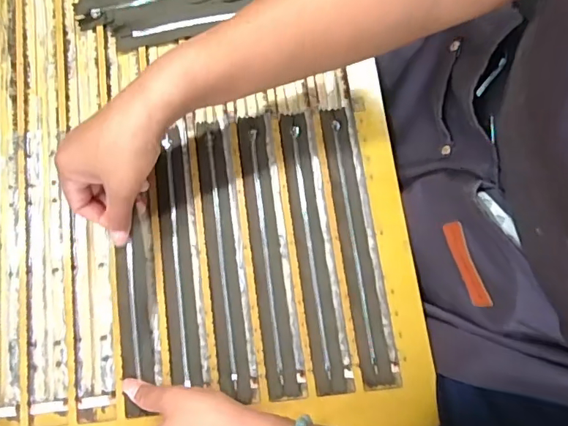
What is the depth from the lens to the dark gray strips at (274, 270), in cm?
42.9
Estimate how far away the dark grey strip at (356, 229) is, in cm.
43.1
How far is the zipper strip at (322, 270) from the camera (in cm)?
43.1
